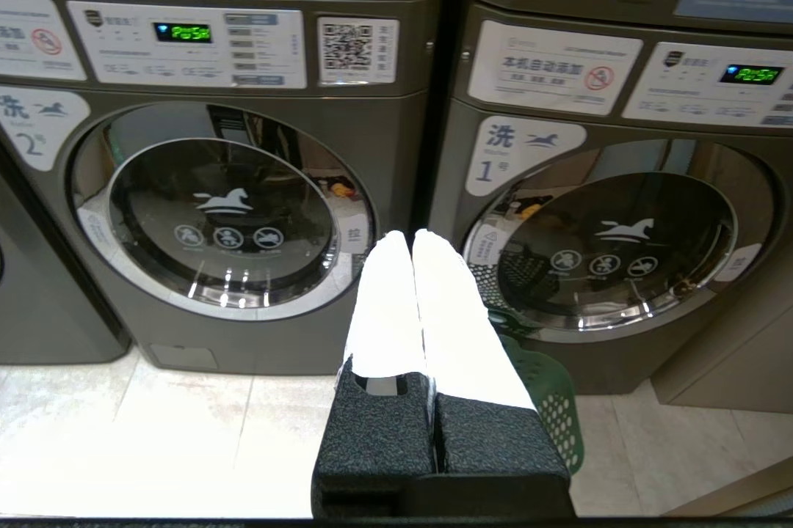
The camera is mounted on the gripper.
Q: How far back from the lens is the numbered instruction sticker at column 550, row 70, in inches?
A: The camera is 24 inches from the numbered instruction sticker at column 550, row 70.
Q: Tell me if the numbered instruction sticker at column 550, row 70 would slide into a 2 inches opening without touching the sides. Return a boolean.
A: false
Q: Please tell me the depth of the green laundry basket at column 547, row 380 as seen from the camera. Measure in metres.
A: Its depth is about 1.08 metres.
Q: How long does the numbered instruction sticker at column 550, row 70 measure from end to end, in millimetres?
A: My estimate is 191 millimetres.
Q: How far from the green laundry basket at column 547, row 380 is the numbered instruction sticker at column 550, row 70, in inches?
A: Around 28 inches, point to point.
